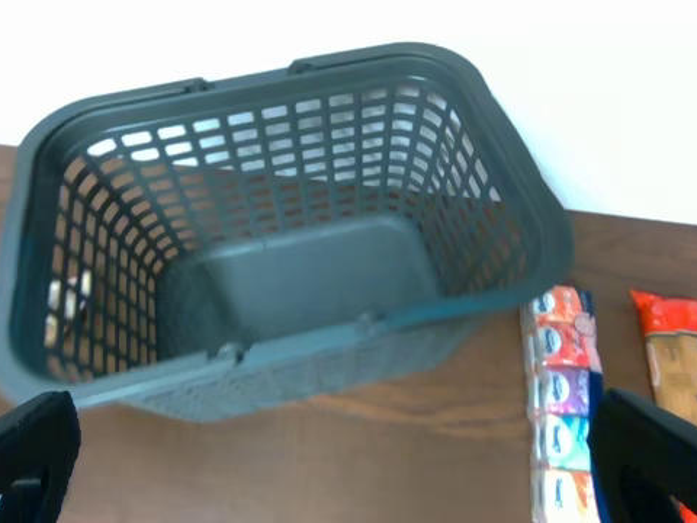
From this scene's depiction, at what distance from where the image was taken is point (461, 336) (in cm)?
42.9

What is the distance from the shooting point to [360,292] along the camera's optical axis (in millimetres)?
618

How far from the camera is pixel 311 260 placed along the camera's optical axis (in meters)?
0.64

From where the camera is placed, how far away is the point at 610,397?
0.09m

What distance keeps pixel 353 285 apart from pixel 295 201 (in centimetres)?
13.4

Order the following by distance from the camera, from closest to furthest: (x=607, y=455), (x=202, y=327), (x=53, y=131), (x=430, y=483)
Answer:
(x=607, y=455)
(x=53, y=131)
(x=430, y=483)
(x=202, y=327)

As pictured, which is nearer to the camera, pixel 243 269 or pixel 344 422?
pixel 344 422

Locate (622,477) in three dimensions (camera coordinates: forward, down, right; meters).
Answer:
(0.083, 0.038, 0.048)

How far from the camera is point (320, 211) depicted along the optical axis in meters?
0.64

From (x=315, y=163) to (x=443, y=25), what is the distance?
205mm

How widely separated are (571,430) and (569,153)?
13.64 inches

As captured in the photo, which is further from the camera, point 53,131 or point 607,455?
point 53,131

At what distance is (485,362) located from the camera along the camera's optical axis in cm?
59.2

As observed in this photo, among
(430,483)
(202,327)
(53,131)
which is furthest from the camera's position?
(202,327)

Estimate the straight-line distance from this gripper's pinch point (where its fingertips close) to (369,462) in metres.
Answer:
0.48

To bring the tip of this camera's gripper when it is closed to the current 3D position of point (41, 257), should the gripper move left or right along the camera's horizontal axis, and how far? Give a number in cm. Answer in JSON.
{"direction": "left", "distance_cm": 25.1}

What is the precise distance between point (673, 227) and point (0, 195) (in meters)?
1.04

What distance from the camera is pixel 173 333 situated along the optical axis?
584 millimetres

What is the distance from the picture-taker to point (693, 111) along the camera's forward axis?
0.54m

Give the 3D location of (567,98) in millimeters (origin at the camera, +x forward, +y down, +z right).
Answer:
(549, -190, 254)

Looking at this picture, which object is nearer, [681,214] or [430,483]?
[430,483]

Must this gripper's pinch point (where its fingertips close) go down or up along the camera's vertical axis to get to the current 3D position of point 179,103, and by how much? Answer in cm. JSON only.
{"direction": "up", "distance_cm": 18.9}

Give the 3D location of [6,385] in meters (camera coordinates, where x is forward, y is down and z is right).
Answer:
(0.301, 0.081, -0.223)

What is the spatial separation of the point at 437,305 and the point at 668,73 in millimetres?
403

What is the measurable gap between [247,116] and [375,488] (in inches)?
16.80

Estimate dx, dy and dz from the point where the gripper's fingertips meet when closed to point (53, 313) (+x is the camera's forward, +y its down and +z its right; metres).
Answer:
(0.285, 0.008, -0.241)

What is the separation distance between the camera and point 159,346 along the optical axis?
22.27 inches
